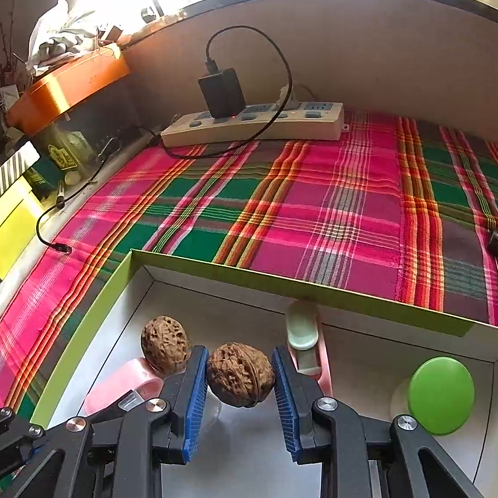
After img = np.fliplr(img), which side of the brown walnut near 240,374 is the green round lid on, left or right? left
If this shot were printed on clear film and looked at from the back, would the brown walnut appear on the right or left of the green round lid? right
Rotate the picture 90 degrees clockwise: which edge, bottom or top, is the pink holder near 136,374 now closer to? top
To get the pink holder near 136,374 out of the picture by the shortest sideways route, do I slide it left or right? left
